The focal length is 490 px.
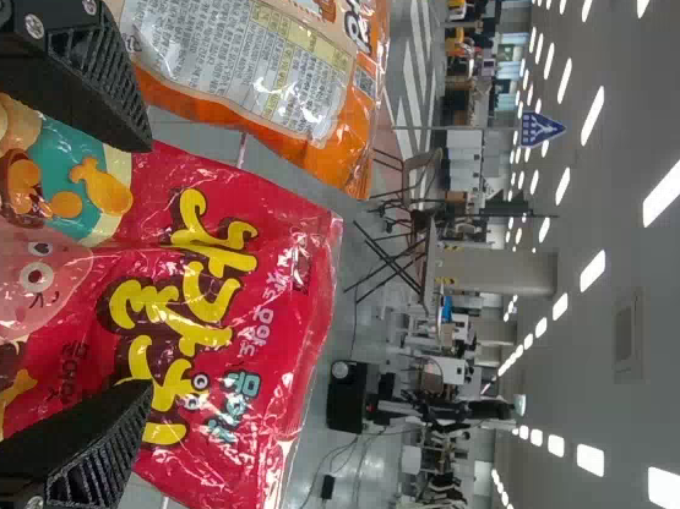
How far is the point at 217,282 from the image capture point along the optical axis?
0.21 meters

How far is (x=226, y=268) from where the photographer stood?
0.707ft

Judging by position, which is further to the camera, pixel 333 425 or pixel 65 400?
pixel 333 425

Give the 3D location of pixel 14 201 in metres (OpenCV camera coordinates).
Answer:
(-0.121, -0.020, 0.179)

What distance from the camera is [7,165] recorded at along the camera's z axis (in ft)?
0.58

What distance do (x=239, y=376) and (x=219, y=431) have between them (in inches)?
0.95

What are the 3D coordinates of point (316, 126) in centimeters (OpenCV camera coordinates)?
(-1.3, -6.9, 26.2)

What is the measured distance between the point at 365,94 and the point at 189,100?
0.10 metres

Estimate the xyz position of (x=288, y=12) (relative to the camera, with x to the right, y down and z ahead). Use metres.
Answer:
(-0.026, -0.124, 0.248)

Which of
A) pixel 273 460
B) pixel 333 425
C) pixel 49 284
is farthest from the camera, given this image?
pixel 333 425

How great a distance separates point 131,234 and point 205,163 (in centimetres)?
5.6

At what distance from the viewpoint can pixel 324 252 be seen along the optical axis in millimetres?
271

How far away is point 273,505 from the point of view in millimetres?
218

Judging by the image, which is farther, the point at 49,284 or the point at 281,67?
the point at 281,67

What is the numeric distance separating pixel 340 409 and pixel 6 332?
403.0 centimetres

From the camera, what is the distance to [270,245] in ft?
0.79

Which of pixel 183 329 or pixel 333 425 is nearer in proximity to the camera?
pixel 183 329

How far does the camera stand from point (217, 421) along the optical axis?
20.4cm

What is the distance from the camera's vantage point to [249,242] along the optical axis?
23.6 cm

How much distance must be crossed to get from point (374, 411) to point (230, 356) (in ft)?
13.69

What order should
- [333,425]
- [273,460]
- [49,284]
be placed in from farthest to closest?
[333,425]
[273,460]
[49,284]

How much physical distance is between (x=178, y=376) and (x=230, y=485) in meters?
0.05

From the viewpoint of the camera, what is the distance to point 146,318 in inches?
7.86
